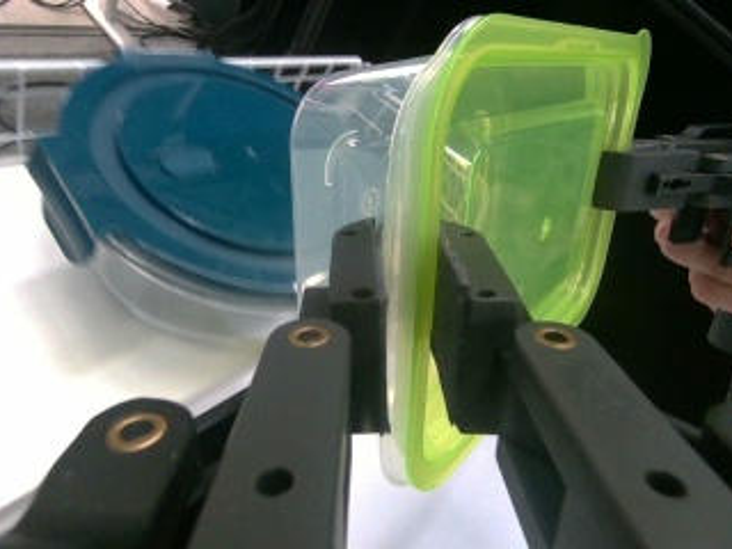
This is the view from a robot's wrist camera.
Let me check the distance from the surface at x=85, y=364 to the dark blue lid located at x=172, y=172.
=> 0.086 m.
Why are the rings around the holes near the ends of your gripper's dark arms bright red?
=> They aren't bright red; the rings around those holes are a brassy gold colour.
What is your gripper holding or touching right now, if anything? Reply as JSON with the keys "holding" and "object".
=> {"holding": true, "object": "clear container with a green lid"}
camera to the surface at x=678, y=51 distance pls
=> 0.963 m.
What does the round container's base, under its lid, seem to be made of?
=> It seems to be made of clear glass or clear plastic.
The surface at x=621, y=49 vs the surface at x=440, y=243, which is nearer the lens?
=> The surface at x=440, y=243.
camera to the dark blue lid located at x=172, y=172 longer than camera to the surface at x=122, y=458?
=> Yes.
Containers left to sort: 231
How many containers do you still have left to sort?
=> I have 231 containers left to sort.
